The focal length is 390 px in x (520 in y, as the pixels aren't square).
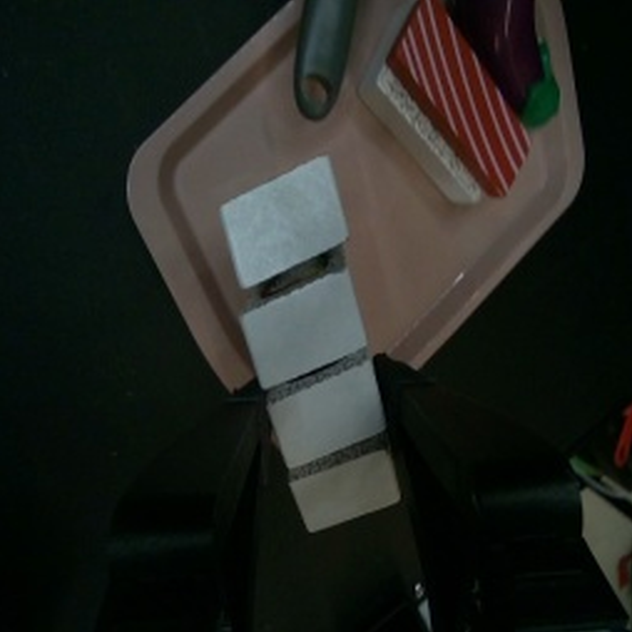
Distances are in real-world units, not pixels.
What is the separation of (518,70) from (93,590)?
26.7cm

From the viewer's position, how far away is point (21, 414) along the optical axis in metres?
0.168

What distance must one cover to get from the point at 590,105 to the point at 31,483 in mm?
310

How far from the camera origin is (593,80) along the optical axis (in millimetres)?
201

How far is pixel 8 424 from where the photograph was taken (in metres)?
0.167

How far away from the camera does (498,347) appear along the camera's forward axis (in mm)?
224

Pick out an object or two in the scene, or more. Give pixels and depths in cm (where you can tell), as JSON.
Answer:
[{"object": "white sushi roll", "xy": [307, 309]}, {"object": "pink tray", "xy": [212, 160], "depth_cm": 16.1}, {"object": "grey handle", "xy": [334, 48], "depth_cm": 14.0}]

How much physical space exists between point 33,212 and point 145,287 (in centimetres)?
4.5

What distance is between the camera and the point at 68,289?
16.1 cm

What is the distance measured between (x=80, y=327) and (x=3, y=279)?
0.030 m

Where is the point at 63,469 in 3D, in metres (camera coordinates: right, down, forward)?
(-0.115, 0.053, 0.177)

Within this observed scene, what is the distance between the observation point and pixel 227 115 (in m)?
0.158

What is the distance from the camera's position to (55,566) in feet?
0.613

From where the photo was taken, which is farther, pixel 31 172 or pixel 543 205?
pixel 543 205

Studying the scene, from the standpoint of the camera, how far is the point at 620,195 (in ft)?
0.726

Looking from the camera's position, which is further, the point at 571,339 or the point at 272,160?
the point at 571,339

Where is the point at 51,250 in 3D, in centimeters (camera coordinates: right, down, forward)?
(-10.7, -2.0, 15.6)
